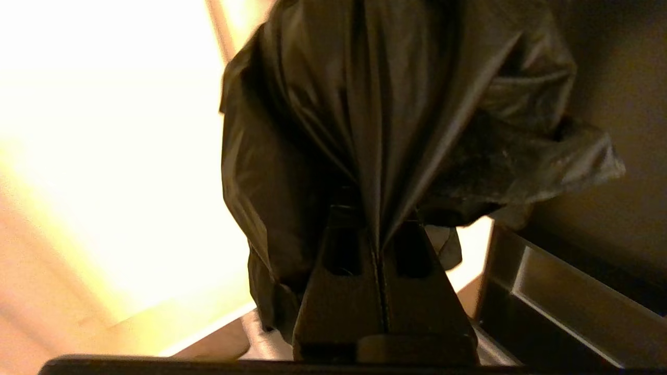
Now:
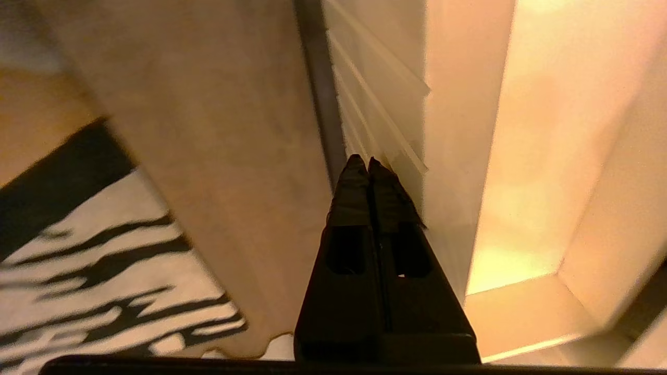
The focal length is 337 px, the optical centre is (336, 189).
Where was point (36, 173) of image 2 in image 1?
out of view
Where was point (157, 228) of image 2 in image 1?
out of view
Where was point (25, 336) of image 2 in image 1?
out of view
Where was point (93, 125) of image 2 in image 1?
out of view
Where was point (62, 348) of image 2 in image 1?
out of view
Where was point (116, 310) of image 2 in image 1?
out of view
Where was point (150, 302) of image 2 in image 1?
out of view
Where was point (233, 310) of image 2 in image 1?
out of view
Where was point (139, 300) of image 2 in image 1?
out of view
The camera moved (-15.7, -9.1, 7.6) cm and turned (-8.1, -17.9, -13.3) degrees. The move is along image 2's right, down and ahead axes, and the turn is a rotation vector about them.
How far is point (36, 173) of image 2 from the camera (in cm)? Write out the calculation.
In image 1: out of view, so can't triangulate
Depth ≈ 46.4 cm
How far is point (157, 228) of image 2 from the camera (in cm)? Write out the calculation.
In image 1: out of view, so can't triangulate
Depth ≈ 57.0 cm
